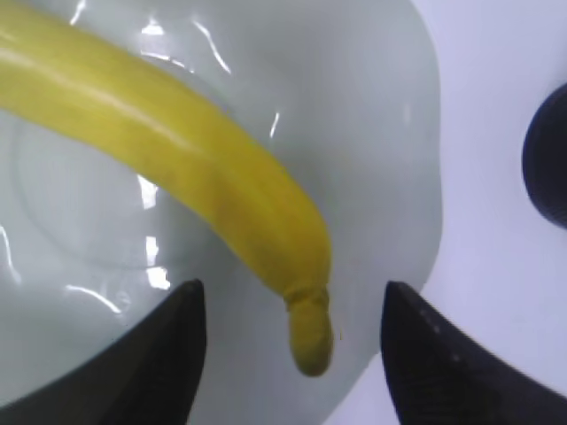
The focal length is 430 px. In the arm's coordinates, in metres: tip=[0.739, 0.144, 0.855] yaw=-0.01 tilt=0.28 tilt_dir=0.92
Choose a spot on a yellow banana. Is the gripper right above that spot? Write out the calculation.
Yellow banana: at (177, 150)
Spot straight below the gripper: (263, 253)
Gap right in the picture ≈ -0.033 m
Gap up in the picture ≈ 0.046 m
Picture right, in the arm's axes = (cos(yaw), sin(yaw)) = (cos(-0.01), sin(-0.01)) = (1.000, -0.010)
Picture up, in the arm's axes = (-sin(yaw), cos(yaw)) = (0.010, 1.000)
Move = gap right × picture right + gap up × picture up = -0.033 × (1.000, -0.010) + 0.046 × (0.010, 1.000) = (-0.033, 0.046) m
Target = tip + move = (0.739, 0.144) + (-0.033, 0.046) = (0.706, 0.190) m
Distance to move = √((-0.033)² + 0.046²) = 0.057 m
Lined up (within 0.02 m)? 0.057 ≥ 0.02, so no
